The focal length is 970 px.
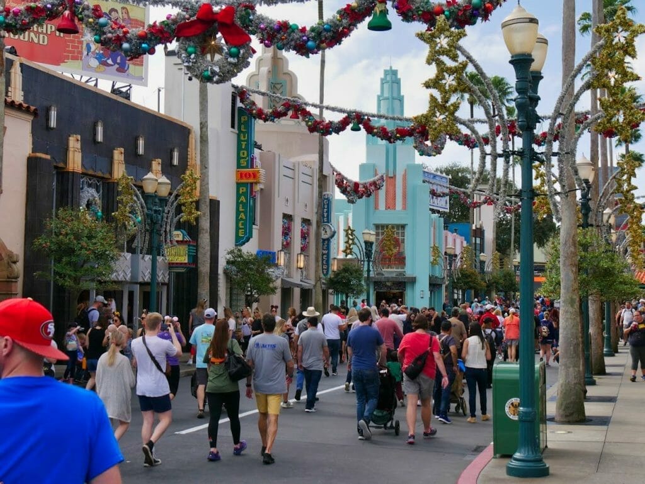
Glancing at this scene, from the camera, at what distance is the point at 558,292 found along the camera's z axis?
22625 millimetres

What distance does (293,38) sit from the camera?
13531 millimetres

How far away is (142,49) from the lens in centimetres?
1384

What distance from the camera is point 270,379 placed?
38.9ft

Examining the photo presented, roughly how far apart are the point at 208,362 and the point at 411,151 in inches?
2045

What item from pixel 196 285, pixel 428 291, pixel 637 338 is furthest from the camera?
pixel 428 291

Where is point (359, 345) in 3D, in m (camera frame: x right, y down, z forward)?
(0.54, 1.50, 14.08)

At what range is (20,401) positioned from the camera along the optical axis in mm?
3605

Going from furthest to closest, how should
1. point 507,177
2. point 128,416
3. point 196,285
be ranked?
point 196,285, point 507,177, point 128,416

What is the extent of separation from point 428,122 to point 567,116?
2125 millimetres

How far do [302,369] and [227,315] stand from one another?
2348 mm

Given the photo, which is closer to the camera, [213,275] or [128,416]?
[128,416]

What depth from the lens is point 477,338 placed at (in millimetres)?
15680

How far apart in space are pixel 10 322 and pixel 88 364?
42.1ft

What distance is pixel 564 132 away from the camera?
13859 millimetres

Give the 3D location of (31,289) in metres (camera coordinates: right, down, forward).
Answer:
(-7.30, 1.19, 24.42)

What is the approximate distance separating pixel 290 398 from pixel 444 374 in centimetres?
613

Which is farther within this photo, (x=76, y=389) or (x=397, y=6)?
(x=397, y=6)

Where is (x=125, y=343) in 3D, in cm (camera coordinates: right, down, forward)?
(-233, 120, 1152)

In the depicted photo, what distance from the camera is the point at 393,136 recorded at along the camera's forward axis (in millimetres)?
23688

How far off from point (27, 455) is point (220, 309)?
1315 inches

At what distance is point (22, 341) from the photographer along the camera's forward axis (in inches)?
141

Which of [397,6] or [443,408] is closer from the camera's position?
[397,6]
